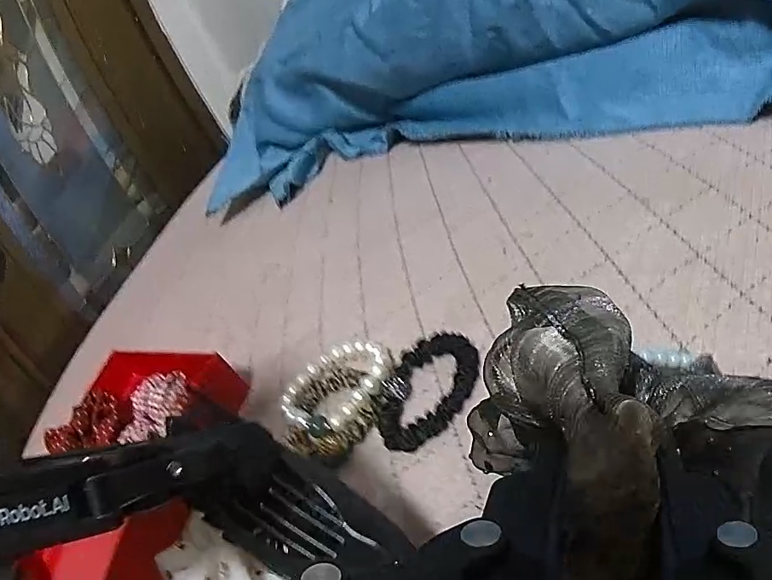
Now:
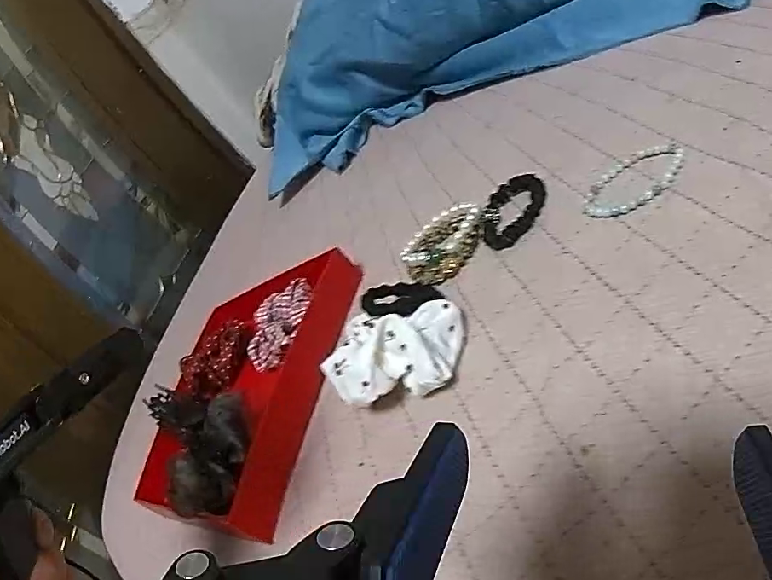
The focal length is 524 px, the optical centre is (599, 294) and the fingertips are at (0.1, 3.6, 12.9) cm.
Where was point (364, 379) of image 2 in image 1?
out of view
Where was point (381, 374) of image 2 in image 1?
out of view
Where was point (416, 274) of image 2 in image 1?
[293, 439]
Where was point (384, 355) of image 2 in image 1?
out of view
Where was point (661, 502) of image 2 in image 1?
out of view
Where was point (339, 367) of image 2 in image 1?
out of view
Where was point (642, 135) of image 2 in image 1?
[638, 318]
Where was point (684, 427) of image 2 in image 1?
out of view
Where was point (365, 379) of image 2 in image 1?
out of view
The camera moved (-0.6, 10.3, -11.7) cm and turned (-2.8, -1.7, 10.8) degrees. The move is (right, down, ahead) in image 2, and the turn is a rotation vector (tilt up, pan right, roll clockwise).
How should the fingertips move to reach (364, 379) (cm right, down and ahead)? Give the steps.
Same point in image 1: out of view, so can't triangulate
Depth by eye ≈ 26.1 cm
Right of the camera ≈ -12.7 cm
Down from the camera ≈ 4.6 cm
Offset = (right, down, depth) − fingertips = (-12.7, 4.6, 26.1) − (0.1, 3.6, 12.9) = (-12.8, 1.0, 13.2) cm
Between the fingers? no
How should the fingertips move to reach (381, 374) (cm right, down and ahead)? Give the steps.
Same point in image 1: out of view, so can't triangulate
Depth by eye ≈ 26.6 cm
Right of the camera ≈ -11.9 cm
Down from the camera ≈ 4.3 cm
Offset = (right, down, depth) − fingertips = (-11.9, 4.3, 26.6) − (0.1, 3.6, 12.9) = (-12.0, 0.7, 13.7) cm
Between the fingers? no
